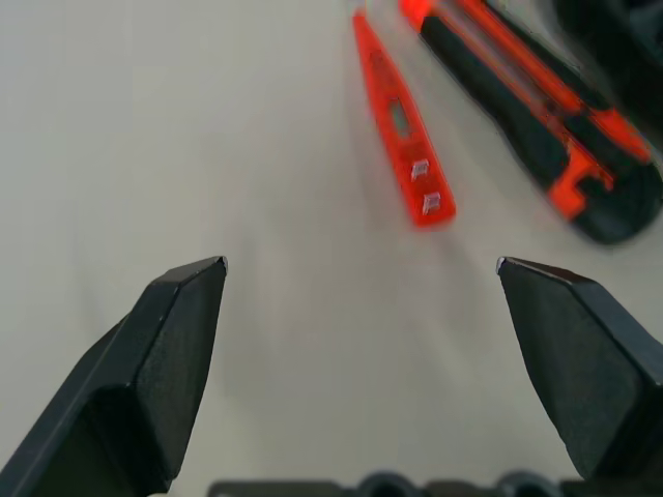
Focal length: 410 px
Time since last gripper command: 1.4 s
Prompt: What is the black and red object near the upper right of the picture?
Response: It looks like a handheld tool with a black and red body, though its exact type is unclear.

Prompt: What distance separates the spot at (x=333, y=143) from the point located at (x=528, y=109)? Give it in inches.
Response: 3.2

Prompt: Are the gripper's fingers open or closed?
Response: The gripper's fingers are open, with a wide gap between them.

Prompt: What distance is the spot at (x=616, y=200) from the camera at? Give it in inches.
Response: 6.0

Prompt: How far back from the lens is the point located at (x=528, y=109)? Give it in inches.
Response: 6.4

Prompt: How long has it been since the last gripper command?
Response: 1.4 s

Prompt: What distance is the spot at (x=583, y=114) from the camera at? Give it in inches.
Response: 6.1

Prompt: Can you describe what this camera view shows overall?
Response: Two dark gripper fingers reach in from the left and right over a plain, pale surface. Beyond them, toward the top right, are a slim red tool with a small display window and two buttons, a larger black and red item, and part of another dark object. The background is somewhat blurry.

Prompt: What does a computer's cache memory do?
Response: It keeps frequently used data close to the processor so it can be reached faster.

